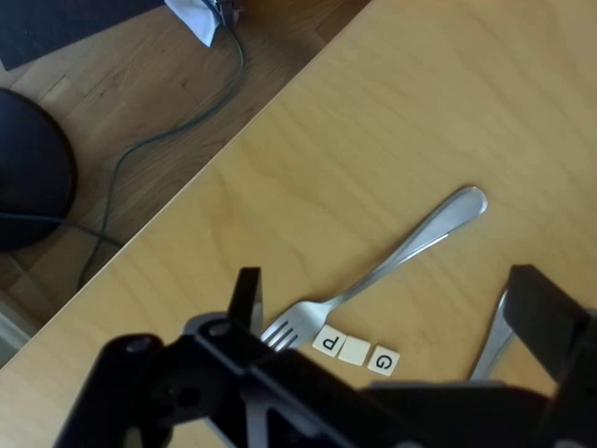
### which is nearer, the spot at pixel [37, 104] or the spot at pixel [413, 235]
The spot at pixel [413, 235] is in front.

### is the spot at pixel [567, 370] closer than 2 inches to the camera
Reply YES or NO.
NO.

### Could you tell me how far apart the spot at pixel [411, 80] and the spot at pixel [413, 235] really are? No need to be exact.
approx 4 inches

